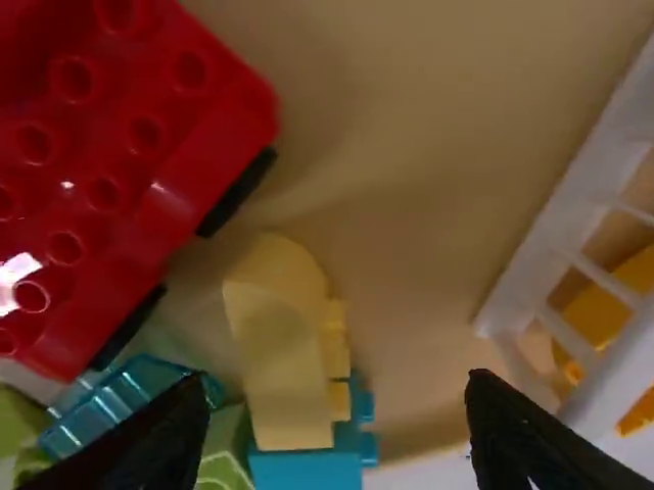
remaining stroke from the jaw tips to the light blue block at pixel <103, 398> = 1.1 cm
